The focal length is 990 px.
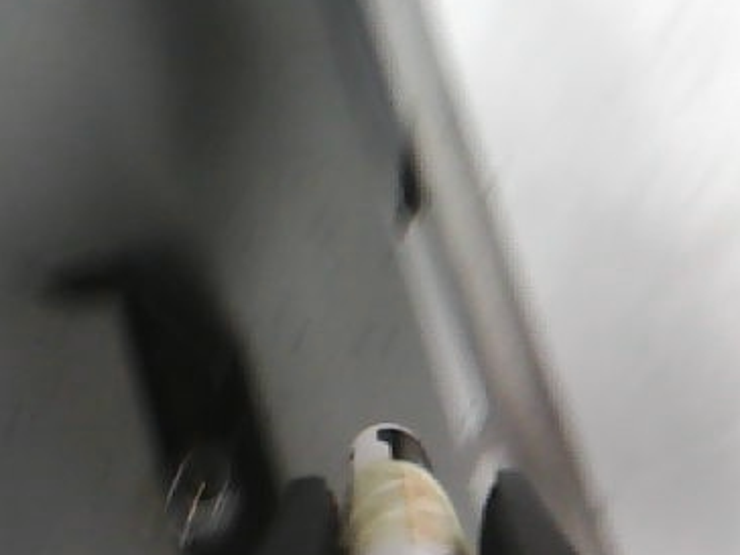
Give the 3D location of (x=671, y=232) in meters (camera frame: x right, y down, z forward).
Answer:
(0.078, -0.012, 0.257)

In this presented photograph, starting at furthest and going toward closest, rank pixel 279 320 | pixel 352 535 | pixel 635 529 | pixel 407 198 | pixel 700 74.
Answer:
1. pixel 279 320
2. pixel 407 198
3. pixel 635 529
4. pixel 700 74
5. pixel 352 535

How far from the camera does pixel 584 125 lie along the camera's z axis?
27.2 centimetres

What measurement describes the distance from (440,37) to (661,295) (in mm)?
106

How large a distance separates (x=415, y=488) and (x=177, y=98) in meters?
1.008

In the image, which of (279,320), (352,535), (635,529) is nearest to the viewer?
(352,535)

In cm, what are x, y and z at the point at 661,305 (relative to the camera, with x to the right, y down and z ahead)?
(7.7, 0.8, 26.1)

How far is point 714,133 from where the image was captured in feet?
0.809

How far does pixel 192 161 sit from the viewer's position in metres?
1.056

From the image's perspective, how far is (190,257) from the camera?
3.370 ft

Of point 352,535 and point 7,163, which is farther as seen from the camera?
point 7,163

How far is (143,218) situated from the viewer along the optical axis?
3.404 ft

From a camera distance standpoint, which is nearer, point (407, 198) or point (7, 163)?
point (407, 198)

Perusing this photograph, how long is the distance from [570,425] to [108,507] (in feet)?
2.362

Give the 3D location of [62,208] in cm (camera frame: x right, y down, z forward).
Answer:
(-31.5, -7.1, 103.3)

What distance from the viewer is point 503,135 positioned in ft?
0.957

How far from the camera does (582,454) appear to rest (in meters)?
0.281

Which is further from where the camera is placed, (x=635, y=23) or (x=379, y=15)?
(x=379, y=15)

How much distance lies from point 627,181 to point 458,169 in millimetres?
58

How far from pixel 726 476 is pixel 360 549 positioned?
0.604 ft

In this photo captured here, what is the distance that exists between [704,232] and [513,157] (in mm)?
63

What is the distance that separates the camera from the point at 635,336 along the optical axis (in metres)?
0.267

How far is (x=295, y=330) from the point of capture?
3.310ft
